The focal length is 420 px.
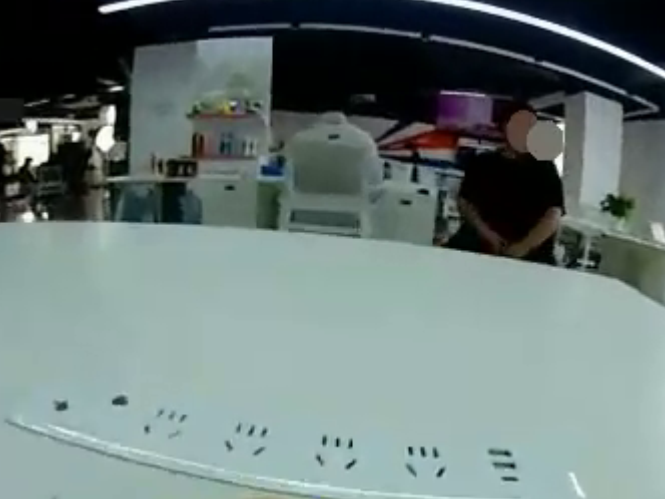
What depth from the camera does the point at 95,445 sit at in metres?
0.158

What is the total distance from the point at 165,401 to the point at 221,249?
0.372 m

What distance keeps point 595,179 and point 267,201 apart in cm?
469.4

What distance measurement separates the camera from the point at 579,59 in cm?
431.1

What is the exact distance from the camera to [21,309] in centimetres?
30.2

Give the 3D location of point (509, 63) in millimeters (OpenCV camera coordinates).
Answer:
(2467, -2601, 5074)

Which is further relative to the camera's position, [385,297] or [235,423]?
[385,297]

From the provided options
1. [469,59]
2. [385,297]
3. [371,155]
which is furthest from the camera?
[469,59]

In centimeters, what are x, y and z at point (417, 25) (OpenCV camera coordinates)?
(106.7, -263.9, 442.4)

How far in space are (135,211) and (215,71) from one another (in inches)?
59.99

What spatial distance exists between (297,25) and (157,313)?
16.697ft

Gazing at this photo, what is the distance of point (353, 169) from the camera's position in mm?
2320

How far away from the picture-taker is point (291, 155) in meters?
2.358

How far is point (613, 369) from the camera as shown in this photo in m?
0.302

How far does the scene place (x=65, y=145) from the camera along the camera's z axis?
4.022 meters

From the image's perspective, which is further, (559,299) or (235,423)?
(559,299)

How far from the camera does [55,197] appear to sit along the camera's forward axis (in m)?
3.735

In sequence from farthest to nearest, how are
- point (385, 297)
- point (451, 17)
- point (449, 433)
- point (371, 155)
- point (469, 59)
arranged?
point (469, 59), point (451, 17), point (371, 155), point (385, 297), point (449, 433)

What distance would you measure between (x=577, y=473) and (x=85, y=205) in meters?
4.581

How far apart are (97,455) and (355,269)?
1.289 feet

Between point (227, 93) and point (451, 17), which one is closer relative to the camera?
point (227, 93)

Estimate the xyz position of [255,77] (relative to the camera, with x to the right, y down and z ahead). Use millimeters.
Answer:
(-647, -1613, 3667)

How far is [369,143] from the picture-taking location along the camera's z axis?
2323mm
